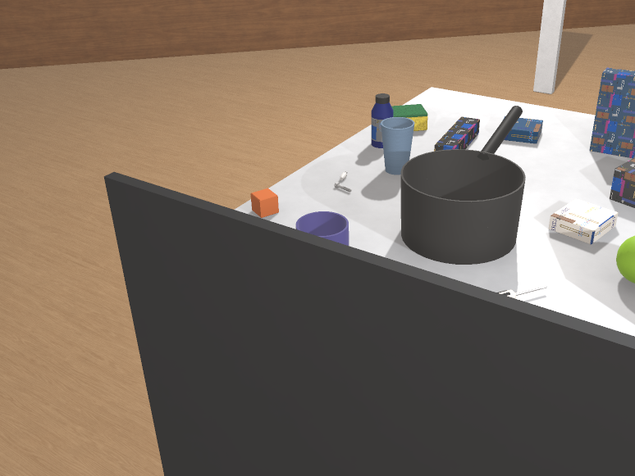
Q1. please estimate depth for the bottle at column 377, row 116
(in feet) Return JSON.
A1. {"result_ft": 5.1}

Q2. please estimate depth for the point at column 547, row 367
(in feet) Return JSON.
A2. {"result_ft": 2.5}

Q3. please estimate depth for the box at column 459, row 134
(in feet) Return JSON.
A3. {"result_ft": 5.0}

